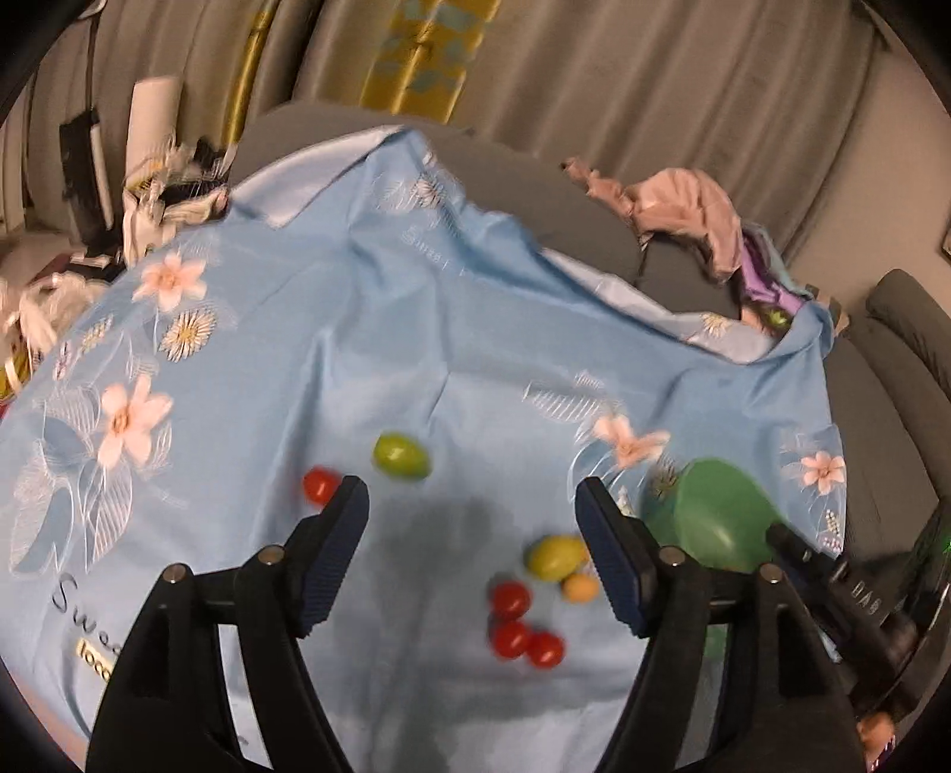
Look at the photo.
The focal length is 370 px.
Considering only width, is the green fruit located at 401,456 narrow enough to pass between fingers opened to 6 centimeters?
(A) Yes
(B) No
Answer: (A) Yes
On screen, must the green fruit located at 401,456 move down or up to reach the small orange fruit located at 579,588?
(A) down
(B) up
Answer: (A) down
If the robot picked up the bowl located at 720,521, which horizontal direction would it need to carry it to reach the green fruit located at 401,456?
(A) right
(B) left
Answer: (B) left
